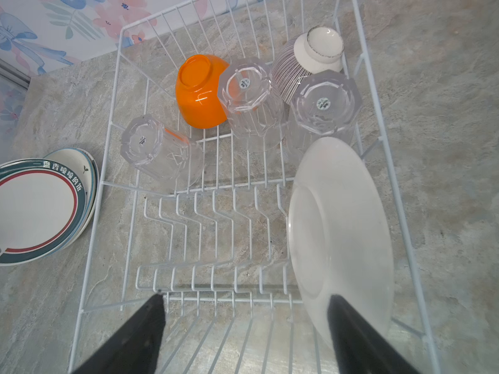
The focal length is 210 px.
(1) vertically in the picture, does the rack @ 102,183 go down or up to reach the tumblers @ 251,100?
Solution: up
(2) In this image, would the tumblers @ 251,100 be right or left of the rack @ 102,183?
Solution: right
(3) Is the gripper's fingertip position short of the tumblers @ 251,100 after moving 90 millimeters forward? Write 1 for yes and 0 for no.
Solution: 1
